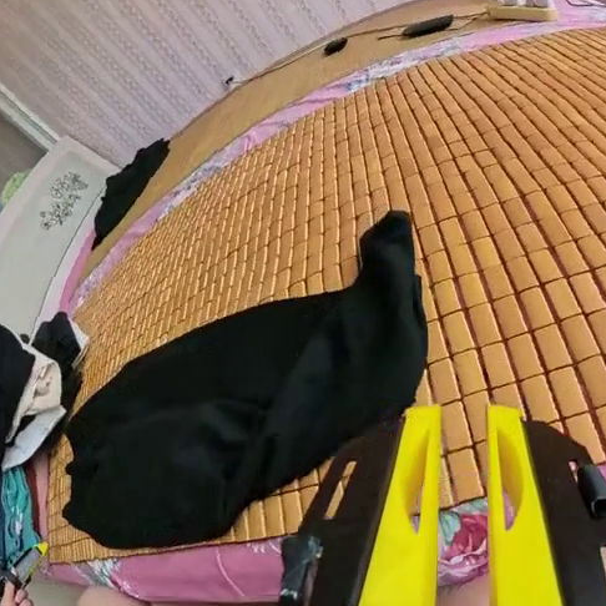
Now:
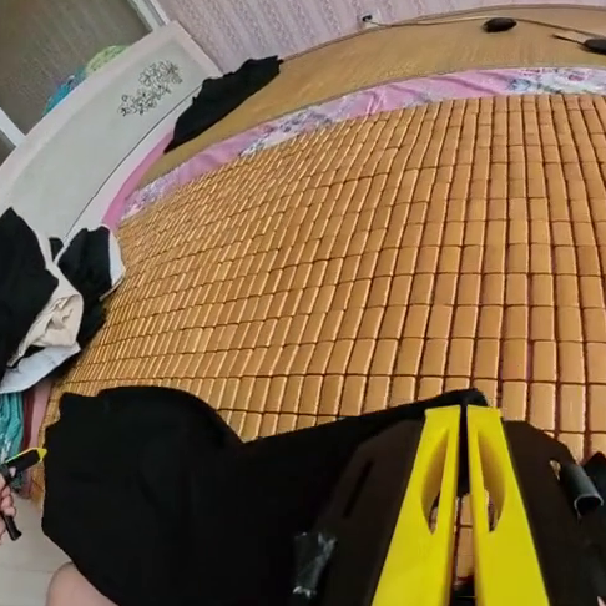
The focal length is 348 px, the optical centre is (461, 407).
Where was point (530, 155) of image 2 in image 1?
[363, 129]
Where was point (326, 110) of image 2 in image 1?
[214, 162]
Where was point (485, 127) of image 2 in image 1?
[330, 123]
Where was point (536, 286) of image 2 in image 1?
[374, 198]
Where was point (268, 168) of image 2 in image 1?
[181, 218]
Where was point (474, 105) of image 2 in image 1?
[320, 112]
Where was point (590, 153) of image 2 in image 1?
[406, 110]
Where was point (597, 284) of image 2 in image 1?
[416, 179]
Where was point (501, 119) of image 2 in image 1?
[341, 113]
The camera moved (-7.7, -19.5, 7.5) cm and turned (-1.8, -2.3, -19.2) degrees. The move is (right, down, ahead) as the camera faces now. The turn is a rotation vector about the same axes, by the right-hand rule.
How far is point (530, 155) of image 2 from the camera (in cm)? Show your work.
Match in image 1: (363, 129)
Lens distortion: too large to triangulate
Depth ≈ 41.1 cm
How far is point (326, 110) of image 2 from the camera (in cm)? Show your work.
Match in image 1: (214, 162)
Lens distortion: too large to triangulate
Depth ≈ 60.1 cm
